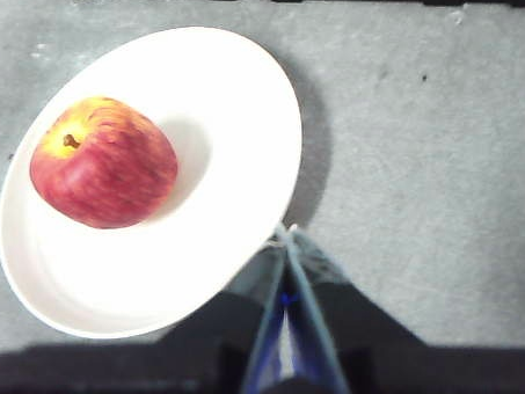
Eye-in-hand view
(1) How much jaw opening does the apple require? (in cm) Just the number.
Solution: 7.2
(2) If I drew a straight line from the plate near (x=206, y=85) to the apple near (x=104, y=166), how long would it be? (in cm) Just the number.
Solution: 10.0
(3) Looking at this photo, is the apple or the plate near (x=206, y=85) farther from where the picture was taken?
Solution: plate
